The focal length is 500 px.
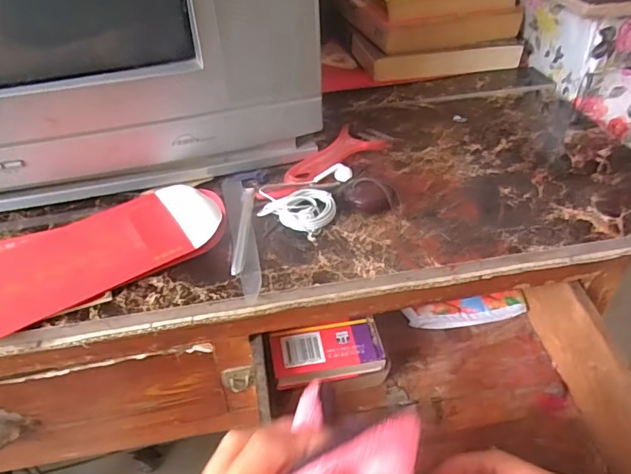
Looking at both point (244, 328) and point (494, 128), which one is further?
point (494, 128)

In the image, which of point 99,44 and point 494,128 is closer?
point 494,128

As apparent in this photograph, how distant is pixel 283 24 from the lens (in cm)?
38.9

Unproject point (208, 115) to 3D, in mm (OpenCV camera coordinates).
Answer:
(-90, -102, 418)

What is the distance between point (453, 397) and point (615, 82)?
38.9 cm

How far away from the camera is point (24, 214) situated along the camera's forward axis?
1.410ft

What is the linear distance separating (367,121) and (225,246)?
0.800ft

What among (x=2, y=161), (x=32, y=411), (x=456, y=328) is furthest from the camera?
(x=456, y=328)

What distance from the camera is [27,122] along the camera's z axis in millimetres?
384

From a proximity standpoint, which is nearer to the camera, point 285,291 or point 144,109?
point 285,291

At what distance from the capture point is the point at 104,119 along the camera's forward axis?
1.308ft

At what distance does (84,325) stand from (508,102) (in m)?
0.484

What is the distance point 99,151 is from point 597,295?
48.1cm

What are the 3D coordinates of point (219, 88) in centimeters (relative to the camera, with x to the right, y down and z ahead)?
(-7.8, -12.1, 40.6)

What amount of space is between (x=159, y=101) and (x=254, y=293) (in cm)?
17.7

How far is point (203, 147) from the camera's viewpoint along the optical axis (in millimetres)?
436

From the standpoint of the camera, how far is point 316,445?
24.3 cm

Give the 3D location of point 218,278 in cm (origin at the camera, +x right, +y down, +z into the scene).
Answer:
(-7.0, 3.0, 36.0)

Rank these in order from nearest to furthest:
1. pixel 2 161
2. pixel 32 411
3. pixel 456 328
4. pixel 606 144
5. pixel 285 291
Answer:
pixel 285 291 → pixel 2 161 → pixel 32 411 → pixel 606 144 → pixel 456 328

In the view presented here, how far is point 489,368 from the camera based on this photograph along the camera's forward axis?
51.5cm

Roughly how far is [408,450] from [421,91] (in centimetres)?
45.1

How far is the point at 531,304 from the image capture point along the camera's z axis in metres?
0.548

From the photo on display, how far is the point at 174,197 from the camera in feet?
1.342
